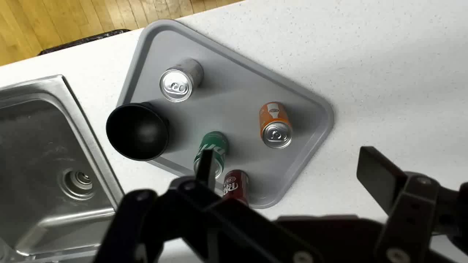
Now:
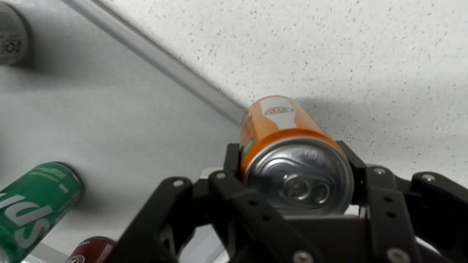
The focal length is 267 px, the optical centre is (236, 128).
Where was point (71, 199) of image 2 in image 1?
[226, 147]
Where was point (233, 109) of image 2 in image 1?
[302, 90]
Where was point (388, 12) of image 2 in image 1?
[376, 29]
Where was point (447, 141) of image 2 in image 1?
[422, 88]
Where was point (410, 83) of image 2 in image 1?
[394, 61]
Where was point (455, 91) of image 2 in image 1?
[421, 61]
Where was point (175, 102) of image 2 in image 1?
[271, 92]
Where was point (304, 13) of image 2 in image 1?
[332, 37]
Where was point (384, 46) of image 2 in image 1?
[377, 45]
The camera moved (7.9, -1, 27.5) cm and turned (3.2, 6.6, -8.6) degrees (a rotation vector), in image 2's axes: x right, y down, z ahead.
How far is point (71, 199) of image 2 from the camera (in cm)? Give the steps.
Same point in image 1: (226, 147)
Lens distortion: small
Corrected for the turn = (226, 147) rotated by (-3.2, -6.6, 8.6) degrees = (191, 158)
Shift in x = 191 - 71 = 120 px
Pixels from centre = 191 - 236 = -45 px
Depth = (focal length * move right - pixels from centre * move ahead) / shift = (267 * 7.9 - (-45) * 27.5) / 120 = (2109.3 - (-1237.5)) / 120 = 3346.8 / 120 = 27.9 cm
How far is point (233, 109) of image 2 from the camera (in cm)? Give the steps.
Same point in image 1: (302, 90)
Lens distortion: small
Corrected for the turn = (302, 90) rotated by (-3.2, -6.6, 8.6) degrees = (274, 113)
Shift in x = 274 - 233 = 41 px
Pixels from centre = 274 - 236 = 38 px
Depth = (focal length * move right - pixels from centre * move ahead) / shift = (267 * 7.9 - 38 * 27.5) / 41 = (2109.3 - 1045) / 41 = 1064.3 / 41 = 26.0 cm
